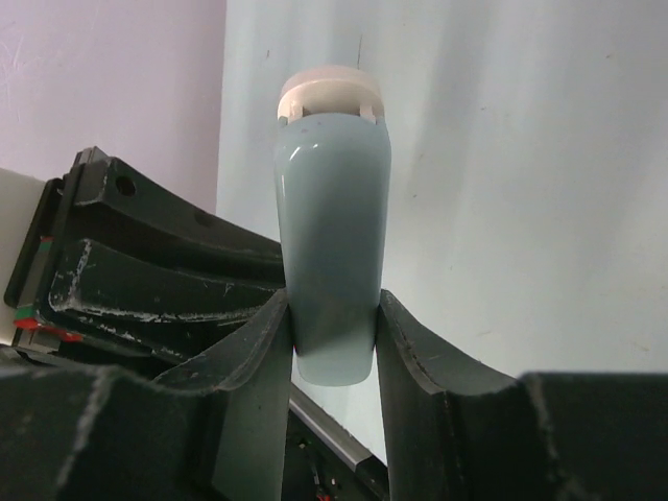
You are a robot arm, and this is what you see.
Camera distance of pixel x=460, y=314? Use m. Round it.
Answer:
0.27
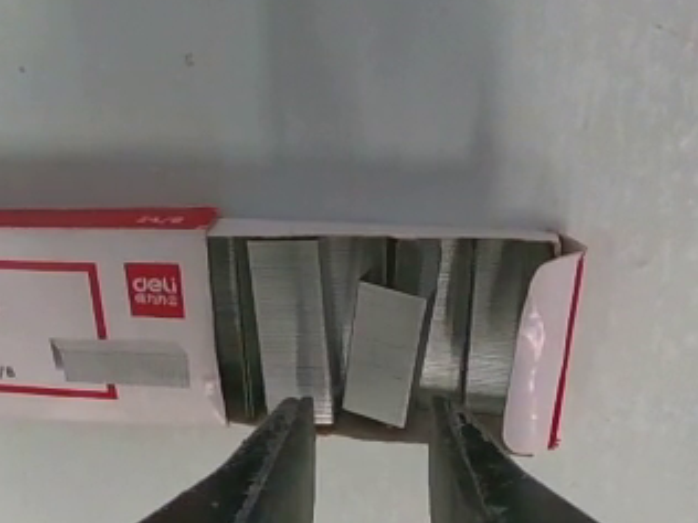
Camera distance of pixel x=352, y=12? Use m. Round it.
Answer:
0.14
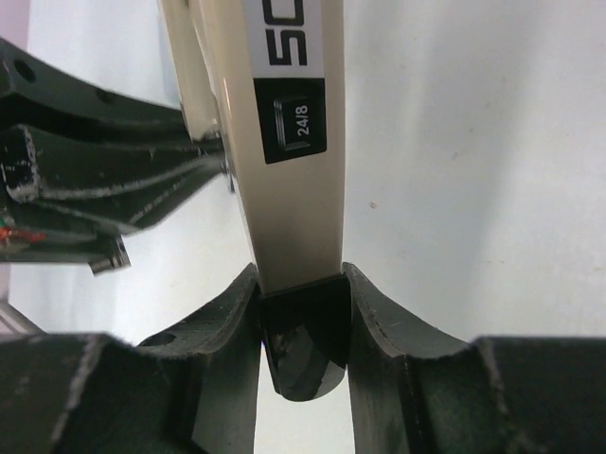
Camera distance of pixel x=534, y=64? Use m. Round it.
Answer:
0.19
